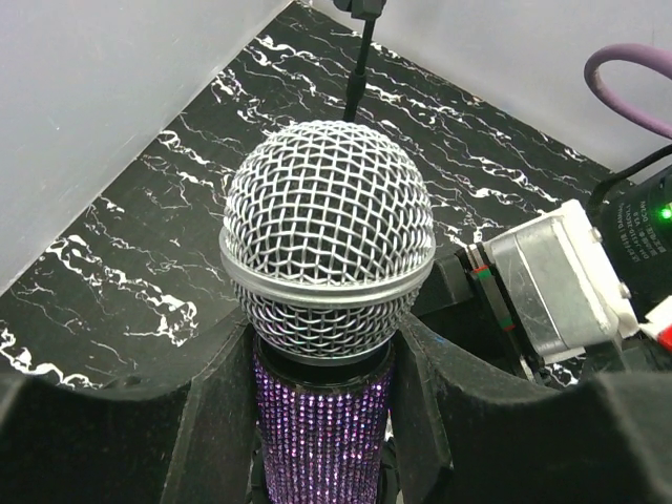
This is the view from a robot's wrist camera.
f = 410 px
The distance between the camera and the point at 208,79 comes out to 67 centimeters.
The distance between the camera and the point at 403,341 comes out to 11 centimeters.
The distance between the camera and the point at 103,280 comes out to 54 centimeters.
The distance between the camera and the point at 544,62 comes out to 65 centimeters.
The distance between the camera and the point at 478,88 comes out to 73 centimeters.
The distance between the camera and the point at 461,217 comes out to 63 centimeters.
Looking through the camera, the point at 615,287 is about 13 centimeters away.
